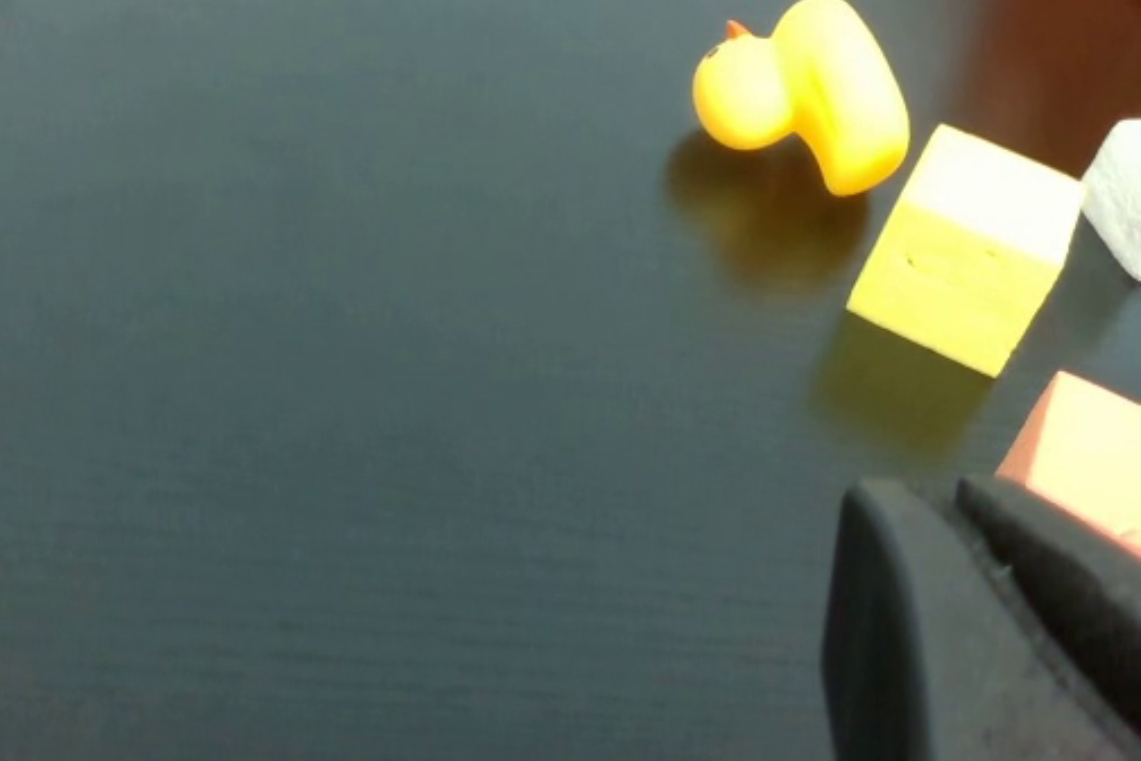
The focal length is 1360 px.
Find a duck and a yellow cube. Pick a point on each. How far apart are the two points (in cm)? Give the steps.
Duck: at (816, 80), depth ≈ 34.6 cm
Yellow cube: at (972, 245), depth ≈ 30.3 cm
Offset in the image plane ≈ 4.7 cm
Depth offset = 34.6 − 30.3 = 4.3 cm
Straight-line distance = √(offset in the image plane² + depth offset²) = √(4.7² + 4.3²) = 6.4 cm
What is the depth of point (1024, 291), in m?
0.303
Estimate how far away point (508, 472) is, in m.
0.277
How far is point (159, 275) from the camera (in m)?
0.304
